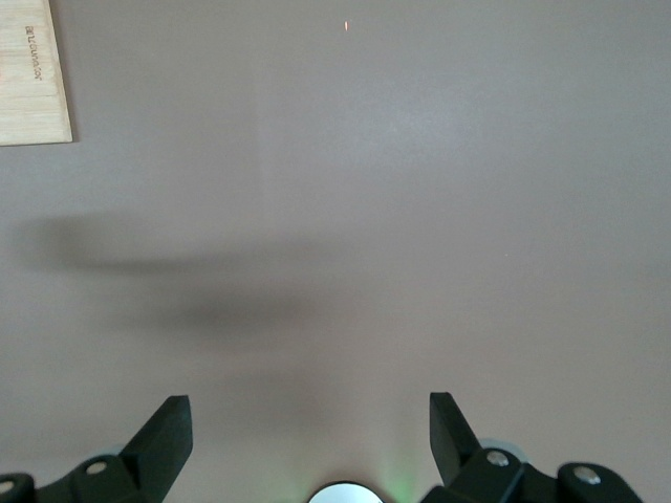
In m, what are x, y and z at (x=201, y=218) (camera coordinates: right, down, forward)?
(-0.210, -0.053, 0.624)

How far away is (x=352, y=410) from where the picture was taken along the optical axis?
681 millimetres

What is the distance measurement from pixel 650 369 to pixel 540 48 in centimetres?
54.0

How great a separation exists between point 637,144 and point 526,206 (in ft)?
0.60

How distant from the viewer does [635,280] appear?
0.63 metres

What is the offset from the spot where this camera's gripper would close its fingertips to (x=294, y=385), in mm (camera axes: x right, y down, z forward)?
(-62, 160, 510)

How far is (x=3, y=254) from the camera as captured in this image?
0.64 meters

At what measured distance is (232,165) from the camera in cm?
60.9

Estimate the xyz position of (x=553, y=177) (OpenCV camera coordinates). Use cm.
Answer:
(32.3, -11.4, 60.6)

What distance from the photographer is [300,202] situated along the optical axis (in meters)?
0.62

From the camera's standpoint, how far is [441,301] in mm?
644

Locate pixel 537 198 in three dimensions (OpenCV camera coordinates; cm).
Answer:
(30.2, -8.3, 61.2)

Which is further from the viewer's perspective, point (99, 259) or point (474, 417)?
point (474, 417)

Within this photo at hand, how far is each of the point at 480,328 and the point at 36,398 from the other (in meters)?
0.75

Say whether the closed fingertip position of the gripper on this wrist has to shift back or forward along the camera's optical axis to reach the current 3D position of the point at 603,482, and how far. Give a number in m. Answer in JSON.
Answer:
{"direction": "back", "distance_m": 0.072}

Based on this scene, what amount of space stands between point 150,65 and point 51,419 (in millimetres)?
610

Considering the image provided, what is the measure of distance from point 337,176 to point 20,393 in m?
0.65

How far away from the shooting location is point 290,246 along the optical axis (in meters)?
0.63

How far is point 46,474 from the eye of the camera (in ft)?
2.33

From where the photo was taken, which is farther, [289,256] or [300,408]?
[300,408]

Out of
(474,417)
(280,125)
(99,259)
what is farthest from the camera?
(474,417)

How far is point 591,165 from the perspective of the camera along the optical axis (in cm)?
60.2

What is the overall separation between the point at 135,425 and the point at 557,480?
29.65 inches

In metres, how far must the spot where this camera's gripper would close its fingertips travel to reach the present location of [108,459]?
0.07

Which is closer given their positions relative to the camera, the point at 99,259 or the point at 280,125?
the point at 280,125

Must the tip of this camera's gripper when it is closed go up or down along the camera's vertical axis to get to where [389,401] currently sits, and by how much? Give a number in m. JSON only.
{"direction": "down", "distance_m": 0.189}

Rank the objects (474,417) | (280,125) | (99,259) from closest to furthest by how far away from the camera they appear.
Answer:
(280,125) → (99,259) → (474,417)
